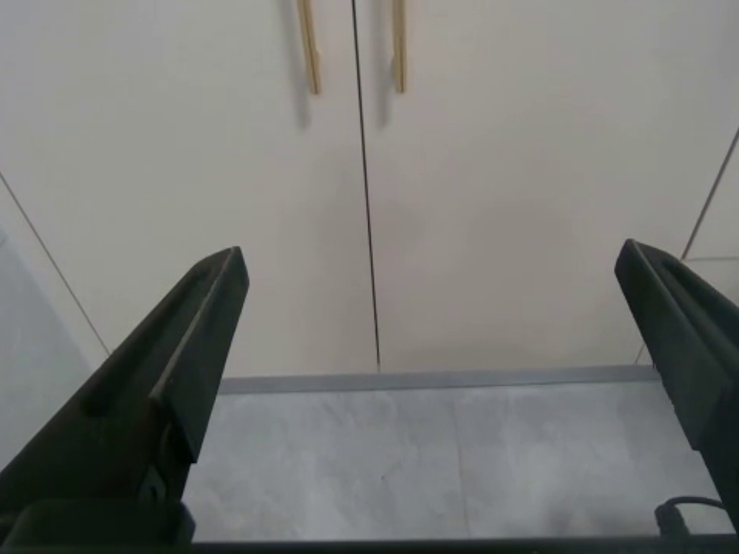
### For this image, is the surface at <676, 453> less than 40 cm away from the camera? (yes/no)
No.

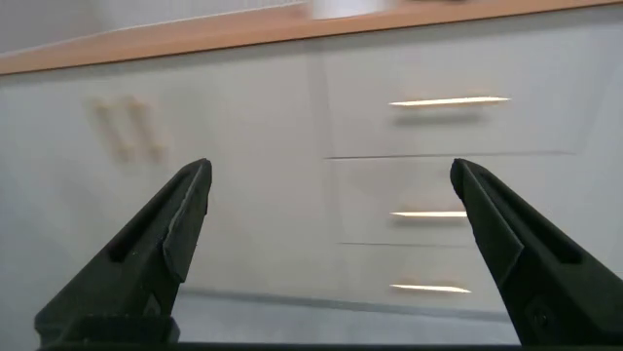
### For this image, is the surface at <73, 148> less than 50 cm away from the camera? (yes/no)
No.

